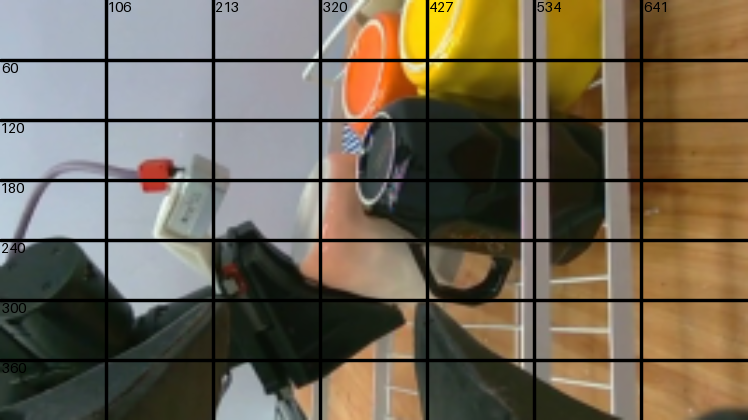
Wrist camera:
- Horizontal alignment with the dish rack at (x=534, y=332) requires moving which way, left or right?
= right
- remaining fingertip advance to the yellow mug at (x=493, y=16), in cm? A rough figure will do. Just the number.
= 18
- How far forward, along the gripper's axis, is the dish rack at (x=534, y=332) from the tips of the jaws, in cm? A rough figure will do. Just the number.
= 4
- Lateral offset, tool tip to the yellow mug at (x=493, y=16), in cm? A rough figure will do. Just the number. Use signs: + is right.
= 8
